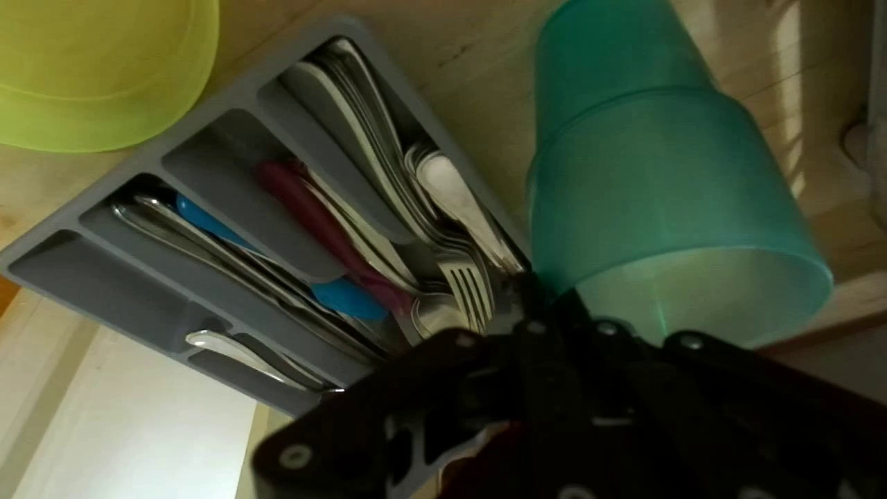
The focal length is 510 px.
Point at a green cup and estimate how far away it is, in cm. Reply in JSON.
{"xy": [669, 233], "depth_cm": 12.7}
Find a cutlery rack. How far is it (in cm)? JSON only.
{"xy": [91, 264], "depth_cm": 32.0}
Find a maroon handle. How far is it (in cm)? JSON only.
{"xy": [278, 177], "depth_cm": 27.2}
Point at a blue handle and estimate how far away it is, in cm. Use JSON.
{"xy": [340, 293], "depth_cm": 33.7}
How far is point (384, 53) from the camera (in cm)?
20.2
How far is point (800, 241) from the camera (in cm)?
12.8
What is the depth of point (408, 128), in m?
0.269
